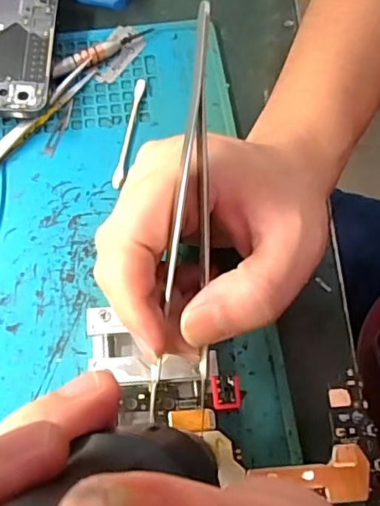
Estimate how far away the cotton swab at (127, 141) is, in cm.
29.8
